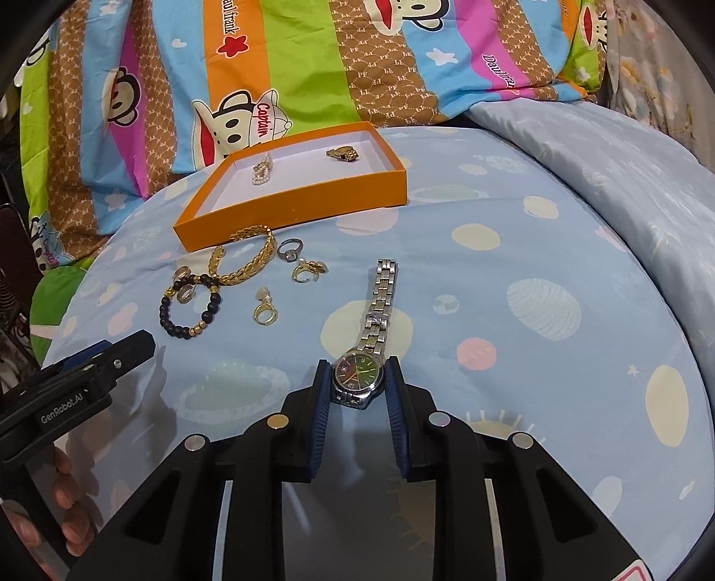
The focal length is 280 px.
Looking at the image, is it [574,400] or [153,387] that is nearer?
[574,400]

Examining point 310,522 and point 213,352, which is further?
point 213,352

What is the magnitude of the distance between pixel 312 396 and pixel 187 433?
0.300 ft

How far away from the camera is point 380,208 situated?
0.22 meters

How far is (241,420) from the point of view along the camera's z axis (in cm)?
12.1

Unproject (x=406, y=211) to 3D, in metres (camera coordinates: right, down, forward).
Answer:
(0.038, -0.071, 0.212)

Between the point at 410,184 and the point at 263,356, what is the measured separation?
198 millimetres

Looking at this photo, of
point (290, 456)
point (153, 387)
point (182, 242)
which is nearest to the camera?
point (290, 456)

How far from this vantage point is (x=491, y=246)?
0.569 ft

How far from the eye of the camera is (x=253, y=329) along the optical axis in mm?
157

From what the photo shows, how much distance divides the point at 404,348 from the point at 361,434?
0.05 metres

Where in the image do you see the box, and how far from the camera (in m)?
[295, 196], 0.206 m

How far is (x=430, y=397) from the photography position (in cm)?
8.7

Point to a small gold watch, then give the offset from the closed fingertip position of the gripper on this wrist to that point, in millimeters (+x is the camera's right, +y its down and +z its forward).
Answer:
(342, 153), offset (-21, -216, 173)

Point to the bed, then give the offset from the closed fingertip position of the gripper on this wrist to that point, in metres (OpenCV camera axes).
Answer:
(536, 250), offset (0.124, -0.072, 0.035)

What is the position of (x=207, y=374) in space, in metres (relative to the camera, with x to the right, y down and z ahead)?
(-0.089, 0.043, 0.141)

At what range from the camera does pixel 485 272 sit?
158mm

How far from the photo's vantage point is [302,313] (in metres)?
0.16

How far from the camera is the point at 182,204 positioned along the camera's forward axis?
0.32 metres

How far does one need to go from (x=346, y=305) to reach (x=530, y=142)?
31.3 cm
